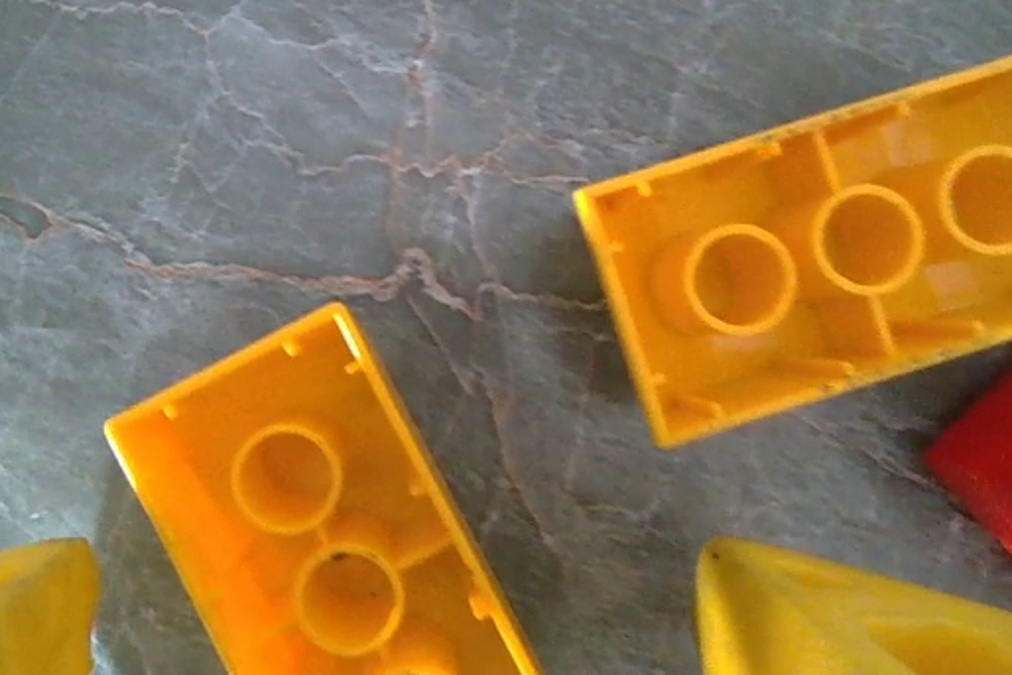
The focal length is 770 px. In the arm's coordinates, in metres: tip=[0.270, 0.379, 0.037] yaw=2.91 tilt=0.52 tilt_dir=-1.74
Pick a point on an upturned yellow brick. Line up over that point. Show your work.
Upturned yellow brick: pixel (347, 579)
Spot straight below the gripper: (397, 576)
Offset right in the picture ≈ -0.007 m
Offset up in the picture ≈ -0.003 m
Picture right, in the arm's axes = (cos(yaw), sin(yaw)) = (cos(2.91), sin(2.91)) = (-0.973, 0.230)
Picture up, in the arm's axes = (-sin(yaw), cos(yaw)) = (-0.230, -0.973)
Move = offset right · picture right + offset up · picture up = -0.007 · (-0.973, 0.230) + (-0.003) · (-0.230, -0.973) = (0.008, 0.001) m
Goal = tip + move = (0.270, 0.379) + (0.008, 0.001) = (0.278, 0.380) m
Length of the move = √(0.008² + 0.001²) = 0.008 m
Lined up to begin with (within 0.02 m)? 0.008 < 0.02, so yes
